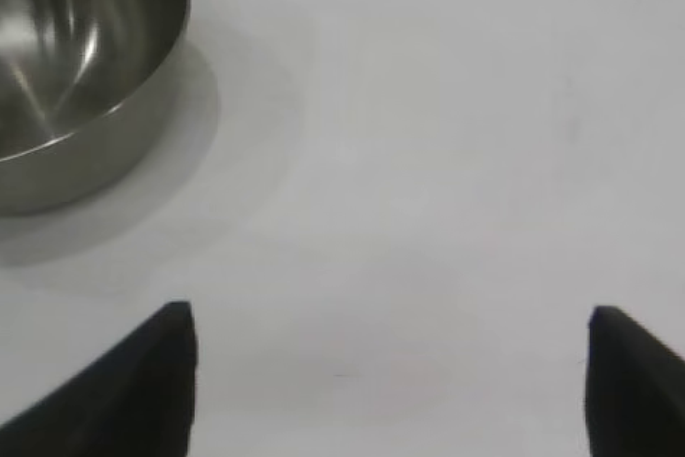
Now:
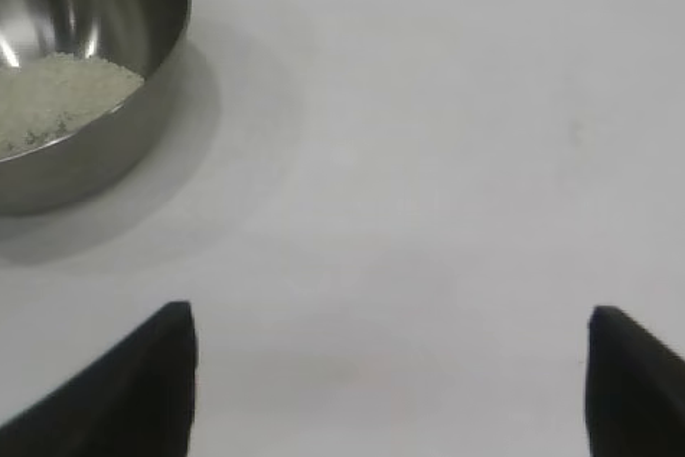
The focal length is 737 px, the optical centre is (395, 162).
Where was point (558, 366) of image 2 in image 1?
[557, 366]
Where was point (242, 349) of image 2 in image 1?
[242, 349]
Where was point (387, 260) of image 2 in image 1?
[386, 259]
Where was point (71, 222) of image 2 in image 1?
[71, 223]
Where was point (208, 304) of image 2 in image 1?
[207, 304]
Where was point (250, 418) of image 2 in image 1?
[249, 418]
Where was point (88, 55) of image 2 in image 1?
[87, 56]
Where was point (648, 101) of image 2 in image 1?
[647, 101]
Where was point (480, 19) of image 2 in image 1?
[480, 19]
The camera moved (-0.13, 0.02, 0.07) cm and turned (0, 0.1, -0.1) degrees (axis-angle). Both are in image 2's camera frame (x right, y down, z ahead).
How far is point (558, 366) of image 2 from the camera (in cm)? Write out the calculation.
Match in image 1: (557, 366)
Lens distortion: small
With the camera's turn undone = (557, 366) rotated by (0, -0.1, 0.1) degrees = (555, 366)
Parallax in x = 555 - 558 = -3 px, too small to triangulate
Depth by eye ≈ 35.2 cm
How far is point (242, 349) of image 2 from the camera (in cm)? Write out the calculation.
Match in image 1: (242, 349)
Lens distortion: small
With the camera's turn undone = (242, 349) rotated by (0, -0.1, 0.1) degrees = (240, 349)
Parallax in x = 240 - 242 = -2 px, too small to triangulate
Depth by eye ≈ 35.5 cm
